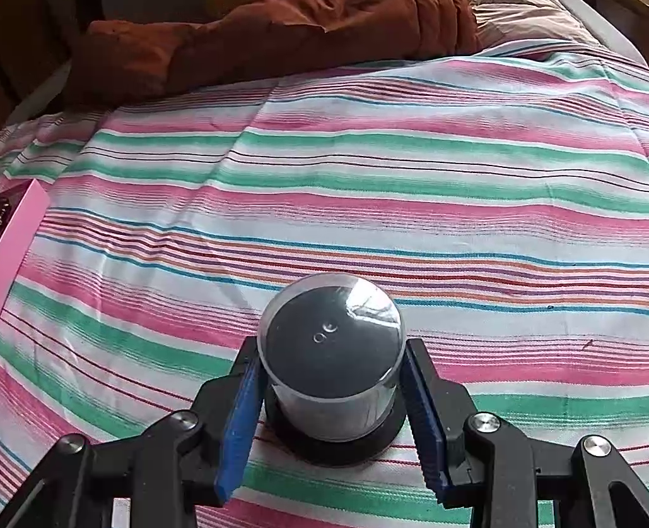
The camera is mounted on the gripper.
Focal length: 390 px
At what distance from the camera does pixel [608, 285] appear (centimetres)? ~16.6 cm
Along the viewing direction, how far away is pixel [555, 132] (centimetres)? ~24.2 cm
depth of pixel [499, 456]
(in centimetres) ~6.6 cm
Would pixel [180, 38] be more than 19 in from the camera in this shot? no
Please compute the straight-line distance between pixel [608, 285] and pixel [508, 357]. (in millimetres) ~75 mm
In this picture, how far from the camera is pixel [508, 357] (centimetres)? ~15.9 cm
